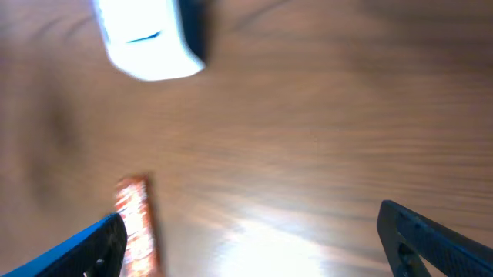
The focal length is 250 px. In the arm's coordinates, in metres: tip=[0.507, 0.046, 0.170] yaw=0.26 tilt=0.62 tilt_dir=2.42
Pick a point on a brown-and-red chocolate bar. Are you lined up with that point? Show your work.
Brown-and-red chocolate bar: pixel (141, 260)
Spot straight below the gripper: (307, 183)
Gap right in the image ~ -0.207 m
Gap up in the image ~ -0.105 m
Image right, in the arm's axes = (cos(yaw), sin(yaw)) = (cos(0.26), sin(0.26)) = (0.966, 0.257)
Image up, in the arm's axes = (-sin(yaw), cos(yaw)) = (-0.257, 0.966)
Move = gap right * image right + gap up * image up = -0.207 * (0.966, 0.257) + (-0.105) * (-0.257, 0.966) = (-0.173, -0.155) m
New position = tip + move = (0.507, 0.046) + (-0.173, -0.155) = (0.334, -0.109) m
Length of the move = sqrt((-0.173)**2 + (-0.155)**2) = 0.232 m
Lined up (within 0.02 m)? 0.232 >= 0.02, so no
